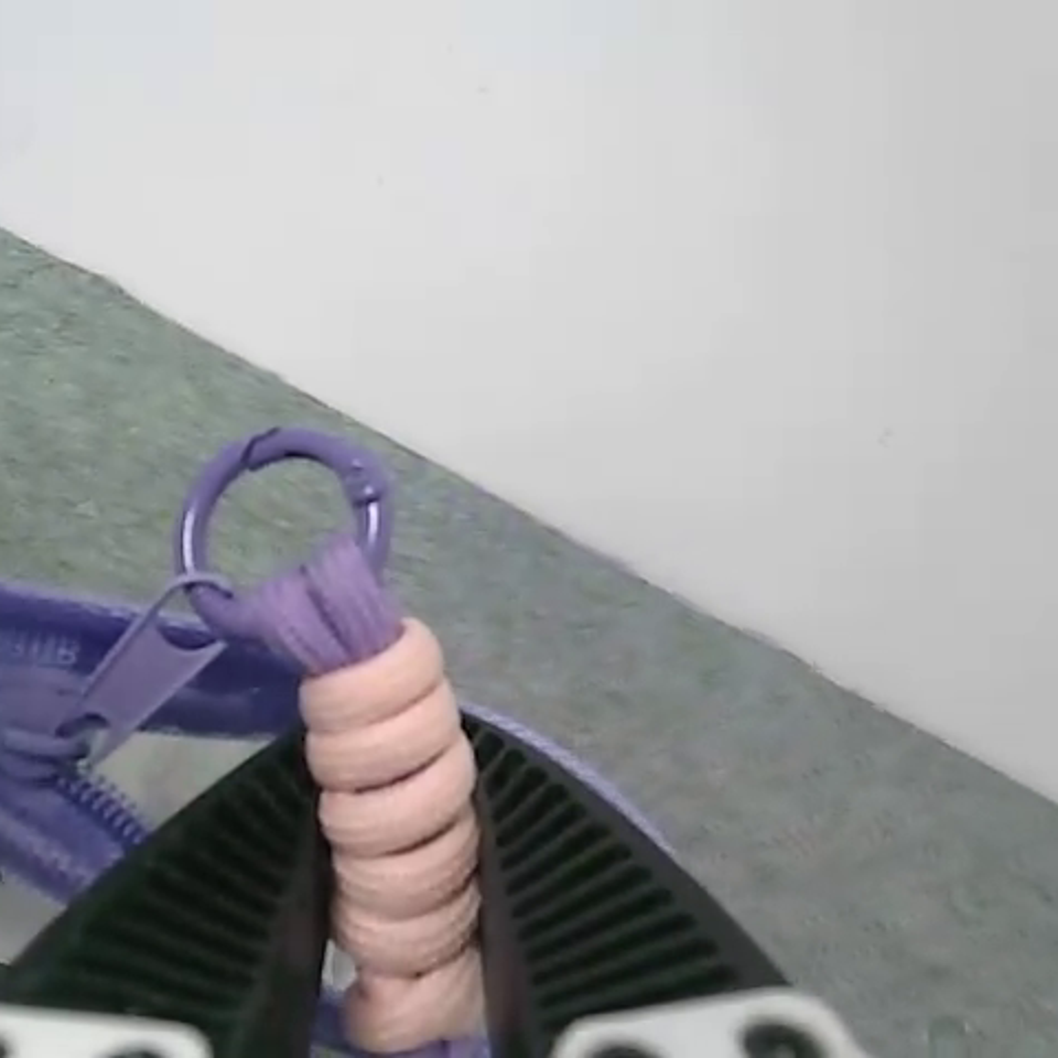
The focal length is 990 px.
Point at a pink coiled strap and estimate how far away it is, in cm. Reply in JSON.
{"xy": [393, 829], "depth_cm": 9.8}
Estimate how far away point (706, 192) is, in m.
0.430
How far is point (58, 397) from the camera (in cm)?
46.7
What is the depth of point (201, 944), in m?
0.084
